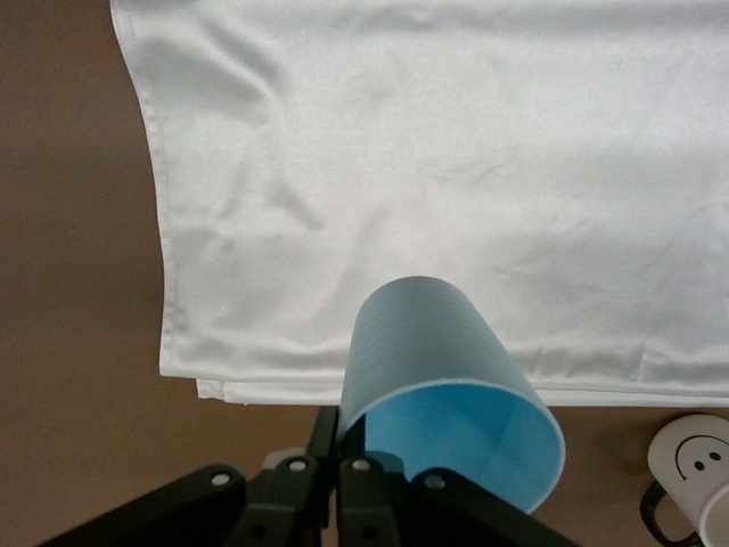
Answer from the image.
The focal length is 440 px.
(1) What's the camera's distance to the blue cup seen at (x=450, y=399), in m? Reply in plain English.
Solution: The depth of the blue cup seen at (x=450, y=399) is 0.194 metres.
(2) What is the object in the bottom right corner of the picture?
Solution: It is a white mug with a smiling face and a dark handle.
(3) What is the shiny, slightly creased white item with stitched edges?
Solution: It is a folded piece of satin-like cloth.
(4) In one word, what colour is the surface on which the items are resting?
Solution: Brown
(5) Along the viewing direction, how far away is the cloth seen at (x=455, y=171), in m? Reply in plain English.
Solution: The camera sees the cloth seen at (x=455, y=171) at a depth of 0.360 metres.
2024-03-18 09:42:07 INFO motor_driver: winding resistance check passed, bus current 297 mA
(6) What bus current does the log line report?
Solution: 297 mA
